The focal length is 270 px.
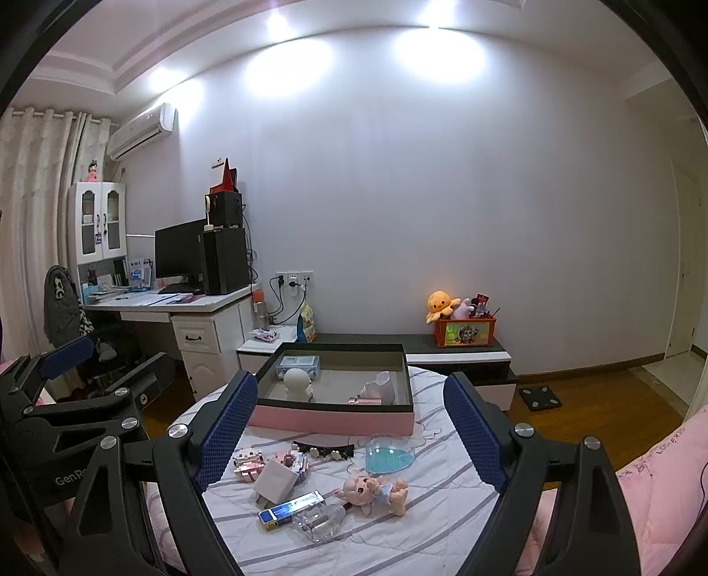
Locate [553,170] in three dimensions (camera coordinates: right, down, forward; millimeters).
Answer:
(1323, -858, 1231)

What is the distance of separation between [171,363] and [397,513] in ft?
0.881

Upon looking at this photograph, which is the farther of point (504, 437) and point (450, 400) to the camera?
point (450, 400)

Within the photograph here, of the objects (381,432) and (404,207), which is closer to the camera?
(381,432)

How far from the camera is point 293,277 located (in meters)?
1.629

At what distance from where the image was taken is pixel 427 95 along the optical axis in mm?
1264

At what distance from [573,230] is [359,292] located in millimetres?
1505

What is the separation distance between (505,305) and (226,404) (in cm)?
172.0

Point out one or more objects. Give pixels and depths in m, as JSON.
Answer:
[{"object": "hair clip", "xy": [325, 449], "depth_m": 0.343}, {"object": "round striped table", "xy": [397, 531], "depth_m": 0.209}, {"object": "blue flat case", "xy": [289, 510], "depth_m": 0.234}, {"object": "white charger", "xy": [277, 482], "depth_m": 0.260}, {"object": "pig doll", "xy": [371, 489], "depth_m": 0.243}]

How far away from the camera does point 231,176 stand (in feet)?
4.604

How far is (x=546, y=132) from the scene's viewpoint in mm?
1173

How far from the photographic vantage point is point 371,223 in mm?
1498

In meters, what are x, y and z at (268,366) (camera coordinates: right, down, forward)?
(-0.159, 0.123, 0.517)

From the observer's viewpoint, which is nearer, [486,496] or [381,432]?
[486,496]

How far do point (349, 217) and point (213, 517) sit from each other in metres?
1.498

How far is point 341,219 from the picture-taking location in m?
1.517

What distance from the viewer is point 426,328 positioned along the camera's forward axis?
158.8 cm

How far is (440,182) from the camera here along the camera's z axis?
1.386 metres
